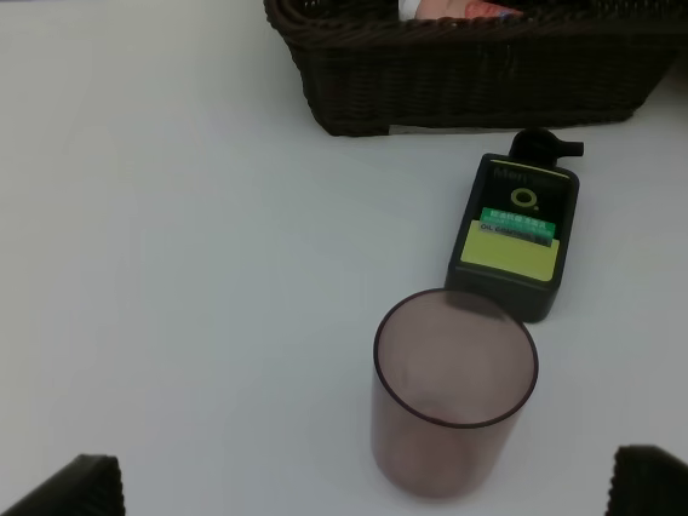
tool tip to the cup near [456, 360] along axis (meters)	0.217
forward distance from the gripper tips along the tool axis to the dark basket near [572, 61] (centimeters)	40.3
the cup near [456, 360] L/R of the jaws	right
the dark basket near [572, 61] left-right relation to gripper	right
